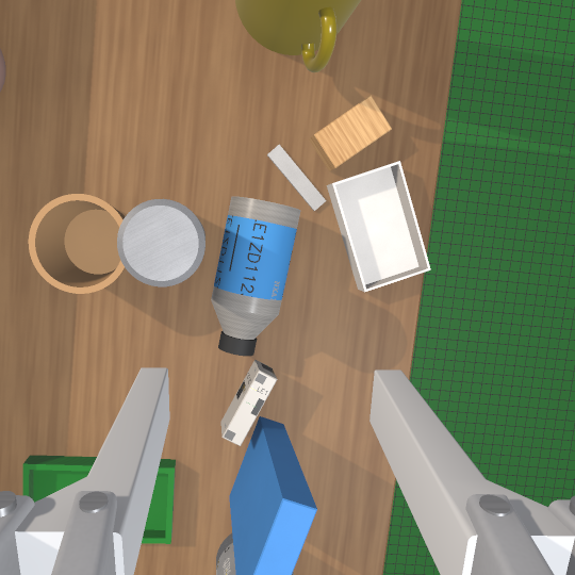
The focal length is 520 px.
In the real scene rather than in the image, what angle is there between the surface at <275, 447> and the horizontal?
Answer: 90°.
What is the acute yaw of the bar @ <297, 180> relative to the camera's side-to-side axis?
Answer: 50°.
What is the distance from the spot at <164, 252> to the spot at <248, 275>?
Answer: 9.9 cm.
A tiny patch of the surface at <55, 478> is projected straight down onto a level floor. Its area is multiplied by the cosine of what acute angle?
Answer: 0°.
